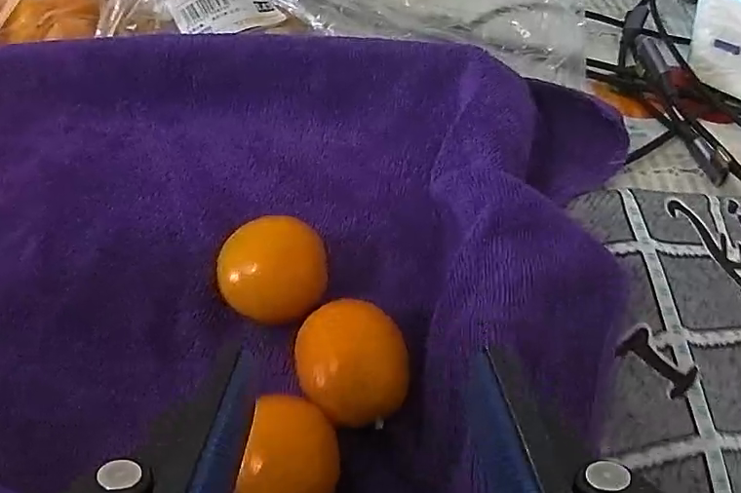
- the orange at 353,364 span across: 1.2in
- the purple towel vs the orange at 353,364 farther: The purple towel
